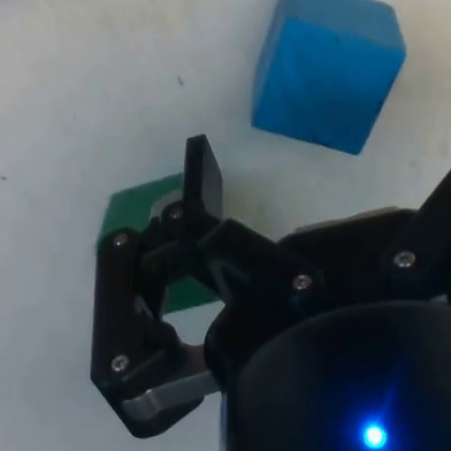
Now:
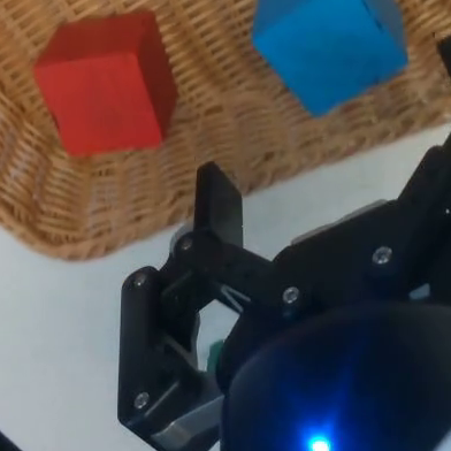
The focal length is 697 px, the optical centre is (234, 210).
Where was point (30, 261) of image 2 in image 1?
out of view
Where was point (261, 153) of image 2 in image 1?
out of view
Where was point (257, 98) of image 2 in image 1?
out of view
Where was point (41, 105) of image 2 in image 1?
out of view
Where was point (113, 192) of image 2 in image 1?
out of view
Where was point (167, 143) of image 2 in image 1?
out of view
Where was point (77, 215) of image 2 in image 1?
out of view
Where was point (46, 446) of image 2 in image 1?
out of view
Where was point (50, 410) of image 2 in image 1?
out of view
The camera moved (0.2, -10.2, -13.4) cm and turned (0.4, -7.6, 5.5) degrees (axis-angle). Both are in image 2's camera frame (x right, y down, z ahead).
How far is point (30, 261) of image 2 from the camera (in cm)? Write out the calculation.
Match in image 1: out of view, so can't triangulate
Depth ≈ 48.2 cm
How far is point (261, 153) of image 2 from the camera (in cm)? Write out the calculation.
Match in image 1: out of view, so can't triangulate
Depth ≈ 35.0 cm
